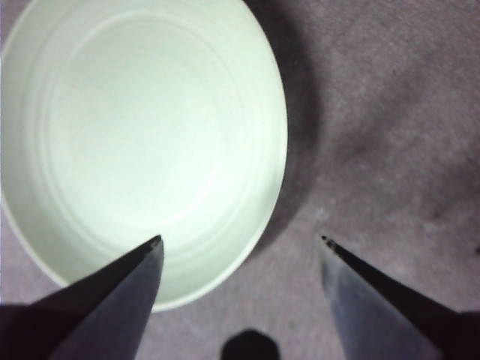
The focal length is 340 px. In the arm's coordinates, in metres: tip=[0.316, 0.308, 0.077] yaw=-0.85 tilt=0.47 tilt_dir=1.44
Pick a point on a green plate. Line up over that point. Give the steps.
Green plate: pixel (135, 135)
Going straight down, the gripper lands at: (266, 230)
Error right in the picture ~ -0.090 m
Error up in the picture ~ 0.052 m
Picture right, in the arm's axes = (cos(yaw), sin(yaw)) = (cos(-0.85), sin(-0.85)) = (0.660, -0.751)
Picture up, in the arm's axes = (-sin(yaw), cos(yaw)) = (0.751, 0.660)
Move = error right * picture right + error up * picture up = -0.090 * (0.660, -0.751) + 0.052 * (0.751, 0.660) = (-0.020, 0.102) m
Goal = tip + move = (0.316, 0.308) + (-0.020, 0.102) = (0.296, 0.410) m
Distance to move = sqrt((-0.020)**2 + 0.102**2) = 0.104 m
Lined up to begin with (within 0.02 m)? 0.104 >= 0.02, so no
